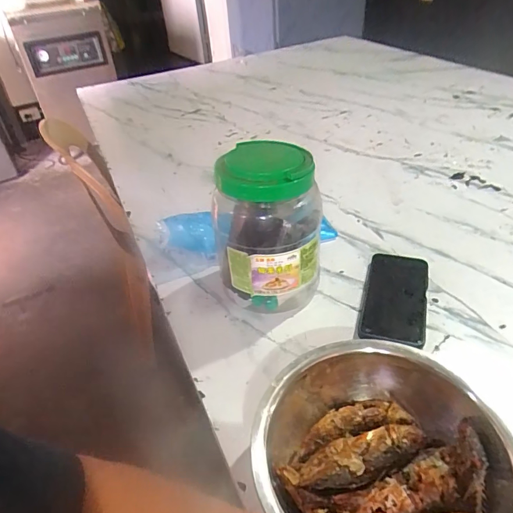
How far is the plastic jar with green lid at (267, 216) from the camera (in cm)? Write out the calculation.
Opposite edges: (267, 140), (267, 313)
Physical size parallel to the image plane ≈ 23.1 cm
Size in pixels = 313 - 140 = 173 px
Focal length ≈ 410 px
Distance from the camera = focal length * physical size / size in pixels = 410 * 23.1 / 173 = 54.7 cm
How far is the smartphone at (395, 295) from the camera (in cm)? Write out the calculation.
Opposite edges: (403, 256), (389, 340)
Physical size parallel to the image plane ≈ 11.8 cm
Size in pixels = sqrt((403 - 389)^2 + (340 - 256)^2) = 85 px
Distance from the camera = focal length * physical size / size in pixels = 410 * 11.8 / 85 = 56.9 cm
